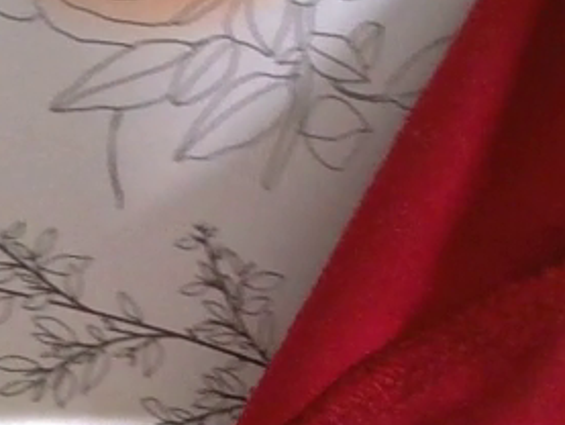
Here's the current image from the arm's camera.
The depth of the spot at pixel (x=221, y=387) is 0.11 meters.
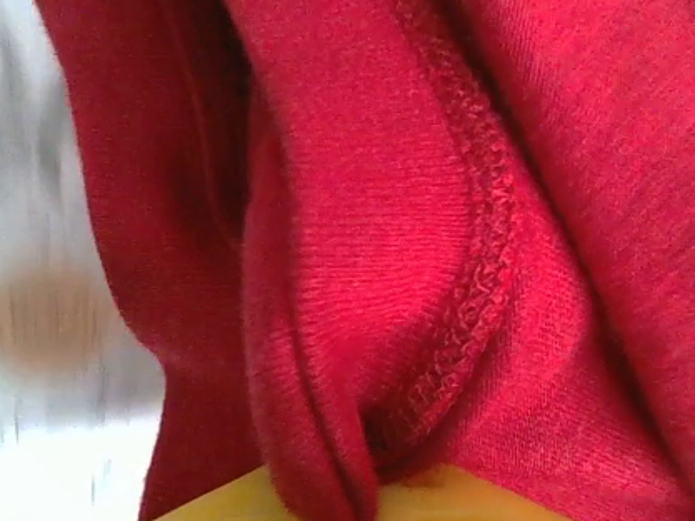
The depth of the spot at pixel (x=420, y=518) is 0.07 meters.
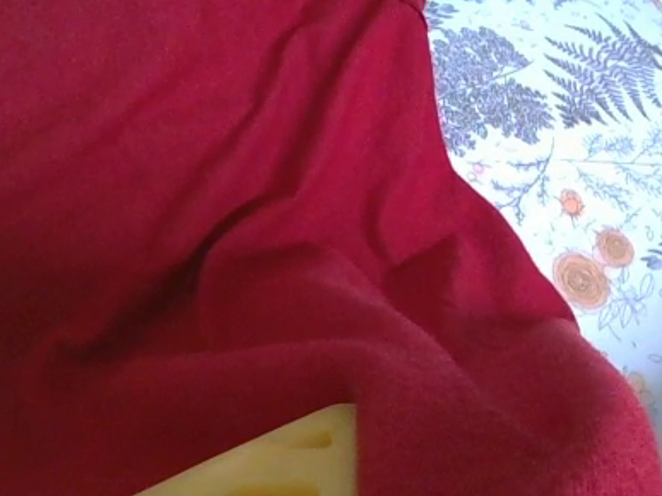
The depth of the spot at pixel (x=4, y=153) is 0.31 meters.
